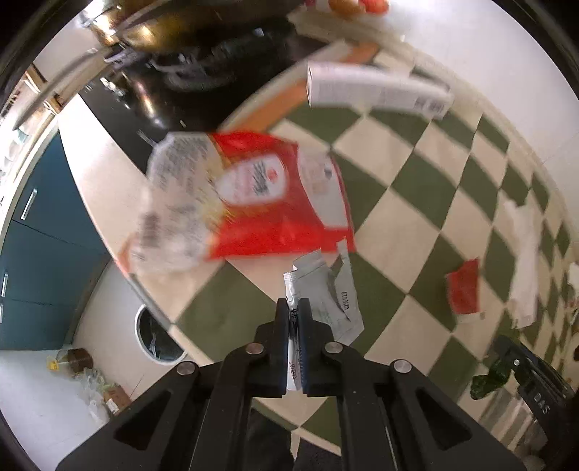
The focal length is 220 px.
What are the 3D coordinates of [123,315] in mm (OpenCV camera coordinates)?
(-912, 372, 904)

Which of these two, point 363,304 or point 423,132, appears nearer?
point 363,304

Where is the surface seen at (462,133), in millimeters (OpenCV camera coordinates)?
(288, -189, 248)

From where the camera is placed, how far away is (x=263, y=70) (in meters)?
0.277

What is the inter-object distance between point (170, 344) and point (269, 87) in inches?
37.46

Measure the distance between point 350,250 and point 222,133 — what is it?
0.207 m

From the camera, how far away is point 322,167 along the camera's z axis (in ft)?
0.756

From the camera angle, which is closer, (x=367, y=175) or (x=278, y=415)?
(x=278, y=415)

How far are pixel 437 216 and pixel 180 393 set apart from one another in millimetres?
278

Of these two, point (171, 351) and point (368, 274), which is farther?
point (171, 351)

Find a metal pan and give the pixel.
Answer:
(174, 33)

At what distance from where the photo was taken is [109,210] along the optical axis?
225 millimetres

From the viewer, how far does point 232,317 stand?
195 mm

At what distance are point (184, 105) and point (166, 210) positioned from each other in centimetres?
18.8

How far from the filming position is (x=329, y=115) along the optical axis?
0.824 feet

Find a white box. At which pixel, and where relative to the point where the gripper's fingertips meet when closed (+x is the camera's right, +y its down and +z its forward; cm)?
(376, 88), offset (11.5, -24.5, 9.1)

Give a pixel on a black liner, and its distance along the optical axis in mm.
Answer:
(157, 339), 730 mm

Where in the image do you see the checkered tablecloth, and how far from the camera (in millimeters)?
[416,188], 224 millimeters

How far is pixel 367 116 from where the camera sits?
0.827 feet

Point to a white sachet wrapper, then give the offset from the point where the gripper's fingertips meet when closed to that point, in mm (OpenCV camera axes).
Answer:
[325, 293], offset (23, -4, 11)

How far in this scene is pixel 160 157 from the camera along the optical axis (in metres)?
0.219

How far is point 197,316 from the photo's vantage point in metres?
0.195
